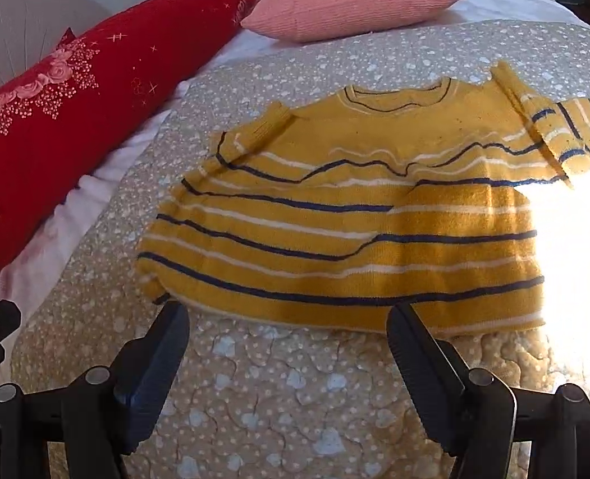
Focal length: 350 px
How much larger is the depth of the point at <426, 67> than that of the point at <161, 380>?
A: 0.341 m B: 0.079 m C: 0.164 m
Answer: A: 0.341 m
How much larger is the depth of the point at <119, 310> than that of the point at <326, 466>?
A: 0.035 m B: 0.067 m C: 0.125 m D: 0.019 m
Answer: C: 0.125 m
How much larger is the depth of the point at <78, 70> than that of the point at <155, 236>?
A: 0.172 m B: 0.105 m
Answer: A: 0.172 m
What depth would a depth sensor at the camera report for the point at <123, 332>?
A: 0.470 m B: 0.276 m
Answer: B: 0.276 m
